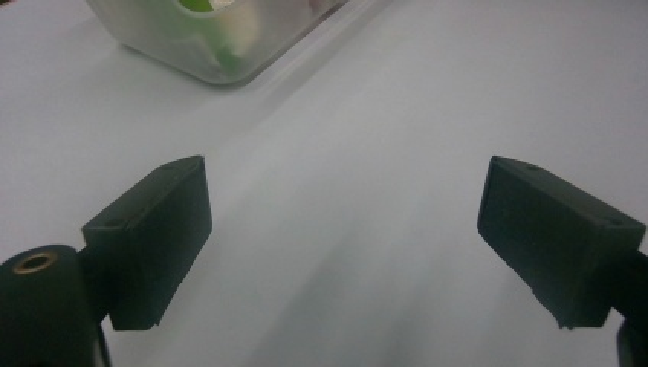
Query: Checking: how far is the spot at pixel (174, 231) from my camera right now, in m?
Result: ~0.081 meters.
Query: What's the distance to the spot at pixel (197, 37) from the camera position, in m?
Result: ~0.177 meters.
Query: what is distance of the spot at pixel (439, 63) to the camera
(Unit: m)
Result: ~0.215 meters.
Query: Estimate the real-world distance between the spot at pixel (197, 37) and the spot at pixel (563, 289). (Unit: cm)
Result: ~18.9 centimeters.
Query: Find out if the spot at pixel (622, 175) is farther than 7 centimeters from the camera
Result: Yes.
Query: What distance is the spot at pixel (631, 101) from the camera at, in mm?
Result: ~185 millimeters.
